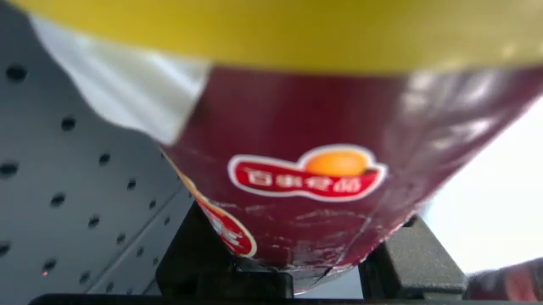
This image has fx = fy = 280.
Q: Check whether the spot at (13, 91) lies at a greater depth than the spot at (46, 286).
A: No
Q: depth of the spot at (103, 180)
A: 12.5 centimetres
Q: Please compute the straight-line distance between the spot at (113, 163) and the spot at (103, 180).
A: 0.9 centimetres
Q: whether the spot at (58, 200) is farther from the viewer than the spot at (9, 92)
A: Yes
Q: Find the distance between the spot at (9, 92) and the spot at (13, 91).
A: 0.1 centimetres
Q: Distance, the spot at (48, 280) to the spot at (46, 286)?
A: 0.3 centimetres
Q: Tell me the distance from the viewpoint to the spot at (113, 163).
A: 12.5 centimetres
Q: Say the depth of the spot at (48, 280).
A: 12.3 centimetres
